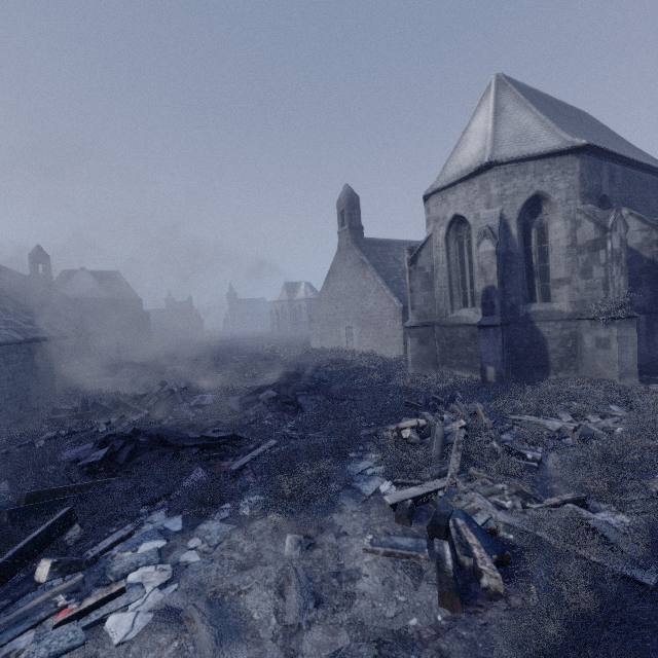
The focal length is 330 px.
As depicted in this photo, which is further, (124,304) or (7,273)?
(124,304)

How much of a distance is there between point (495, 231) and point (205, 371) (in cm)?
1776

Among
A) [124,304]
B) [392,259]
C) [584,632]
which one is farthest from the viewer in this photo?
[124,304]

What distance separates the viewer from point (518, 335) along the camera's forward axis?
1099cm

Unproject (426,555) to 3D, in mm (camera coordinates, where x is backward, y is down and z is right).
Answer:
(-3725, 2566, 1100)

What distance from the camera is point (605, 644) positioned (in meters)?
2.38

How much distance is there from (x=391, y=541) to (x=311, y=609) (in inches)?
46.7

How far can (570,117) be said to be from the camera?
1360 cm

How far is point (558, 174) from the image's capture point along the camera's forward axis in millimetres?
10555

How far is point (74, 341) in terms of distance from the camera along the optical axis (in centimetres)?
2069

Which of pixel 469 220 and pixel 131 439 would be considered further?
pixel 469 220

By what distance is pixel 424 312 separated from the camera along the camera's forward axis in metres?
13.4

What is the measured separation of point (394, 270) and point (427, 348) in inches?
455

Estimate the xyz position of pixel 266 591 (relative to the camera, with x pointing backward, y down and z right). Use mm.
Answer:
(-3441, 2748, -651)

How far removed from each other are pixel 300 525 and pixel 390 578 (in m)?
1.36

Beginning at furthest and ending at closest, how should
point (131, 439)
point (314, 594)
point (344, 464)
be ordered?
point (131, 439), point (344, 464), point (314, 594)

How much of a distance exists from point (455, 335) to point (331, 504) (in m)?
9.30

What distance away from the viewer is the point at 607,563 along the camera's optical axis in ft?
10.9

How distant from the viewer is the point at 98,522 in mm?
4555

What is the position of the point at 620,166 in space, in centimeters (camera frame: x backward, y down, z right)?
(-1166, -578, 1033)

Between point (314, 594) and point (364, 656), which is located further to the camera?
point (314, 594)

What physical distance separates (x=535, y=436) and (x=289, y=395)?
21.8 ft

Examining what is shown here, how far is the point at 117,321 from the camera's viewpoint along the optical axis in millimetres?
45062
